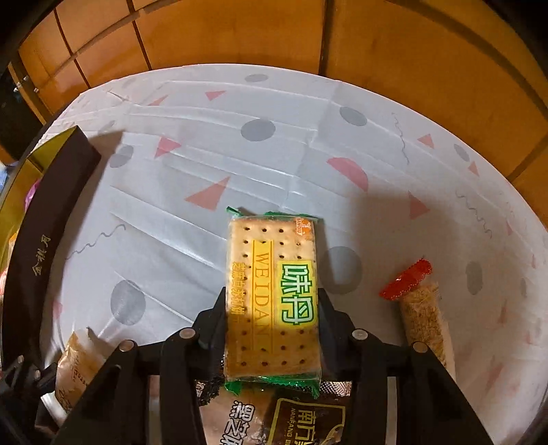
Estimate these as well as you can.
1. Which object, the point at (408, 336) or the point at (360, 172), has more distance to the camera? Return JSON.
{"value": "point at (360, 172)"}
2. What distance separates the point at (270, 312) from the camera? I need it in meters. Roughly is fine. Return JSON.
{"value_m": 0.10}
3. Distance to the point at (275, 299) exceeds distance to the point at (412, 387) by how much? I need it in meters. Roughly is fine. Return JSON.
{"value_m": 0.05}
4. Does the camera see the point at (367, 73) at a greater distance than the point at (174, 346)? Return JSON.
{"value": true}
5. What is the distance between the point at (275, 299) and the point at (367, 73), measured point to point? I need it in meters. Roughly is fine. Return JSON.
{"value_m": 0.31}
